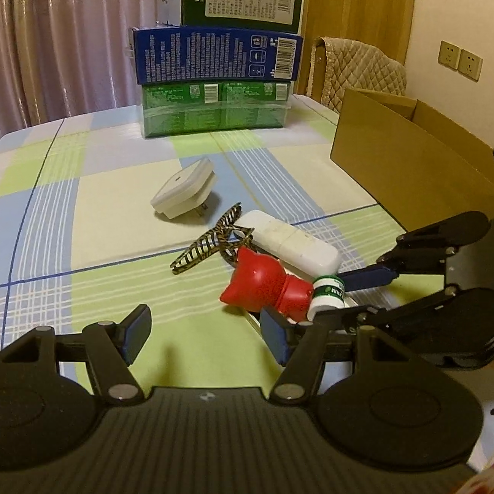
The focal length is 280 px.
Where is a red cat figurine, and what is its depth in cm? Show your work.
Position in the image: (261, 282)
Edges: (232, 274), (310, 302)
Size in the image = √((310 − 232)² + (302 − 274)²) = 83 px
Actual size ≈ 6.5 cm
Depth = focal length × actual size ÷ size in the image = 280 × 6.5 ÷ 83 = 21.9 cm
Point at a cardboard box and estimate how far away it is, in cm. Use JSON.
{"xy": [415, 160], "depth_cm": 26.4}
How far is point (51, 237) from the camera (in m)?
0.28
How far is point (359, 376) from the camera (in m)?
0.06
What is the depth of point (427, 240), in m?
0.17
